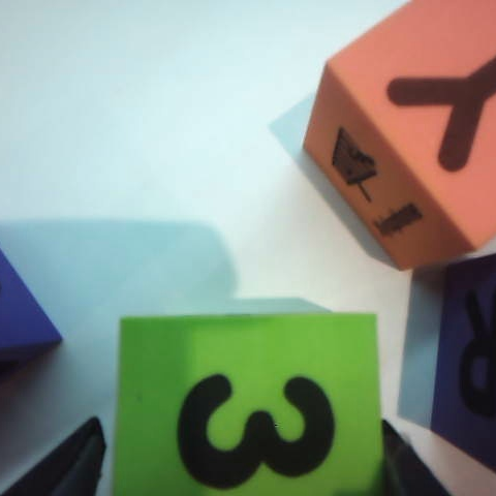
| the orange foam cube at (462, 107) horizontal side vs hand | Right |
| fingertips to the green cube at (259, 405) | 11mm |
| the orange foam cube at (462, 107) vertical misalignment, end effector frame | 57mm up |
